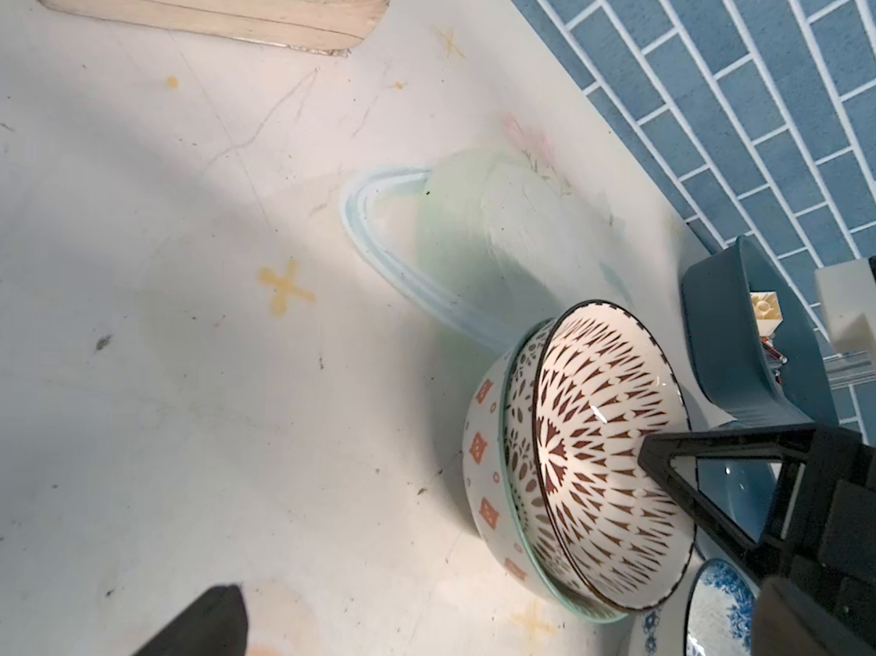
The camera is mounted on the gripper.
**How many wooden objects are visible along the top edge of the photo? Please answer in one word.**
One

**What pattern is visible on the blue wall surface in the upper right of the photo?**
The blue surface has a pattern of rectangular tiles separated by white lines.

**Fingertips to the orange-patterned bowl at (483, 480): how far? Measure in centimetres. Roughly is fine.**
10 cm

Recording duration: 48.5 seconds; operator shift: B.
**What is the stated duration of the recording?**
The stated duration of the recording is 48.5 seconds.

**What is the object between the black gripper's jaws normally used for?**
It is a bowl, which is normally used for holding or serving food.

